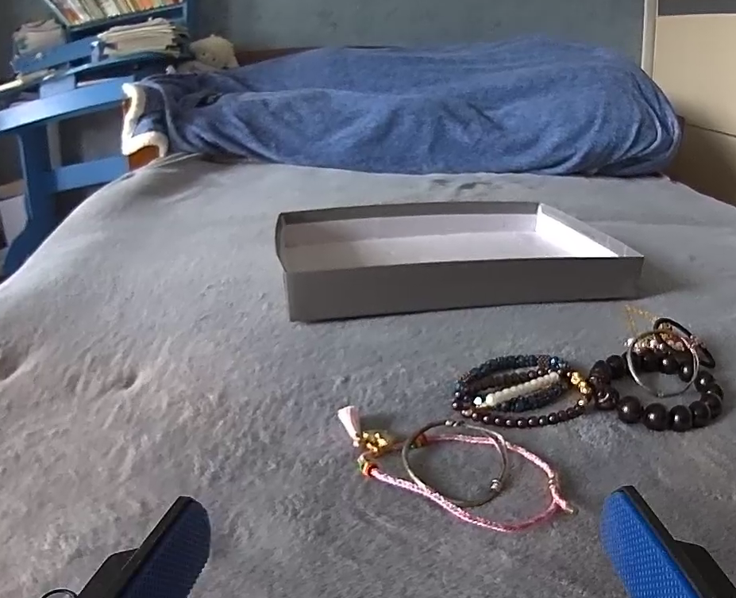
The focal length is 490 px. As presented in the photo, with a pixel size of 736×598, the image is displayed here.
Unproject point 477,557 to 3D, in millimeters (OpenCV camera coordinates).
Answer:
(38, 90, 151)

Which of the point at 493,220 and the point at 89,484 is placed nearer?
the point at 89,484

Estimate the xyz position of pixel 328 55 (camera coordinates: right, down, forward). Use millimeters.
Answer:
(-127, -719, 1310)

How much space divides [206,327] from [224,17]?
1.796 metres

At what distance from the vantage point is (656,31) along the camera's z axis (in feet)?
5.647

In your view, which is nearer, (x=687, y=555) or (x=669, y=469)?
(x=687, y=555)

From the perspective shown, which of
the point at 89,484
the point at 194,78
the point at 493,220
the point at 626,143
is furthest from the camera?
the point at 194,78

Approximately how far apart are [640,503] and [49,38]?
2141mm

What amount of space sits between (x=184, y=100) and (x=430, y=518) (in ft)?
3.967

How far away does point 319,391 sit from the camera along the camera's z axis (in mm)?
258

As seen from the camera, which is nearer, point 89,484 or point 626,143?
point 89,484

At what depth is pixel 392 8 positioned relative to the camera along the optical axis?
1699mm

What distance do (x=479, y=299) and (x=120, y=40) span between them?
137.3 centimetres

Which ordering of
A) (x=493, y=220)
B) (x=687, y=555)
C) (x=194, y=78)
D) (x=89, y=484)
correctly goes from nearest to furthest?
(x=687, y=555)
(x=89, y=484)
(x=493, y=220)
(x=194, y=78)

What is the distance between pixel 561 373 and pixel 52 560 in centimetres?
26.8

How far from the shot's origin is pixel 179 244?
52.3 centimetres

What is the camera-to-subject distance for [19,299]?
371 millimetres

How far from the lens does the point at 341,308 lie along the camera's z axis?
33.3cm

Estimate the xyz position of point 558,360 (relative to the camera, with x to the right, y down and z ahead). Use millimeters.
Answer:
(113, 35, 274)

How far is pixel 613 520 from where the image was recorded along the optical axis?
9.7 centimetres

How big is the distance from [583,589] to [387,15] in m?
2.000

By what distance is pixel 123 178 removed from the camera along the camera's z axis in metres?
0.802

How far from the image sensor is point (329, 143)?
3.610 ft
